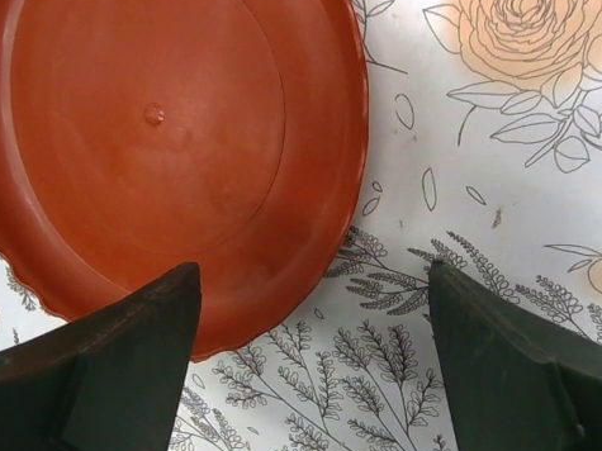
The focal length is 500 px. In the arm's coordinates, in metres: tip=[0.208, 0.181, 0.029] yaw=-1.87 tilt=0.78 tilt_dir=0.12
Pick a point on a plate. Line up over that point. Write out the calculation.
Plate: at (153, 70)
Spot straight below the gripper: (325, 265)
Error right in the image ~ -0.068 m
Error up in the image ~ 0.063 m
Image right, in the arm's axes = (cos(yaw), sin(yaw)) = (cos(-1.87), sin(-1.87)) = (-0.295, -0.956)
Image up, in the arm's axes = (-sin(yaw), cos(yaw)) = (0.956, -0.295)
Move = error right * image right + error up * image up = -0.068 * (-0.295, -0.956) + 0.063 * (0.956, -0.295) = (0.080, 0.046) m
Goal = tip + move = (0.208, 0.181) + (0.080, 0.046) = (0.288, 0.227) m
Length of the move = sqrt(0.080**2 + 0.046**2) = 0.092 m
Lined up to begin with (within 0.02 m)? 0.092 >= 0.02, so no
